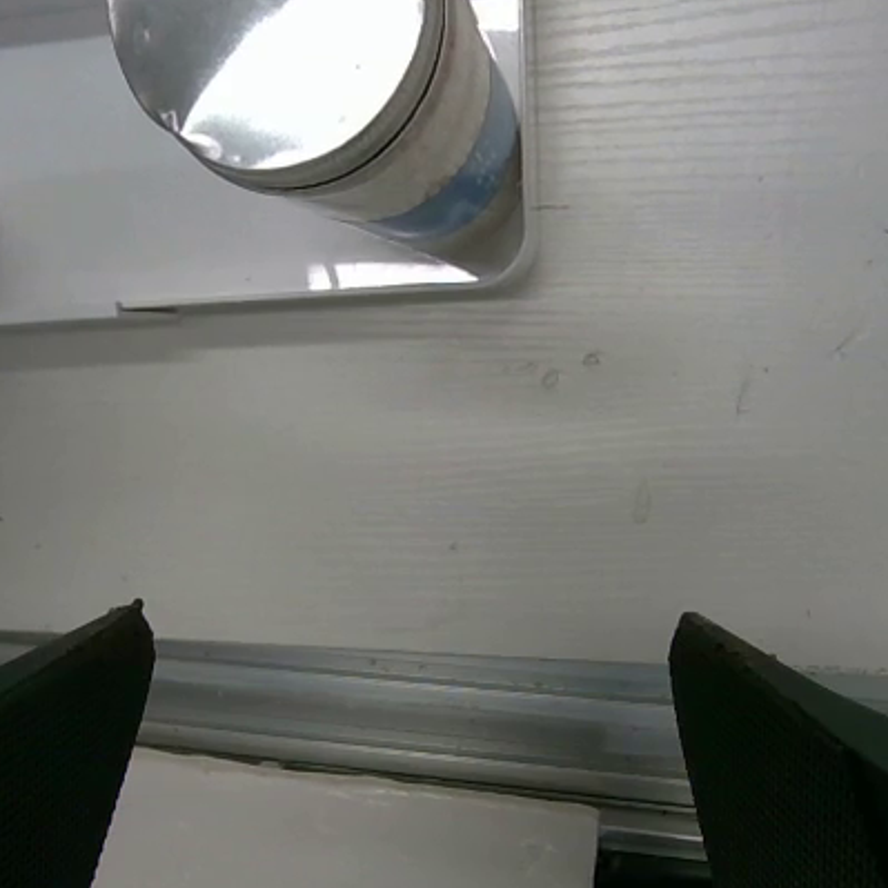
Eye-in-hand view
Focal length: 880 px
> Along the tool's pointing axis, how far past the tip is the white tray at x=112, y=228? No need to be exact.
20 cm
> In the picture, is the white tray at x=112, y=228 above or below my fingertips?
above
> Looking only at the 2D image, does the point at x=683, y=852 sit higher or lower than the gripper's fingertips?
lower
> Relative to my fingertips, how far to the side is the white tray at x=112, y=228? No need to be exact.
left: 11 cm
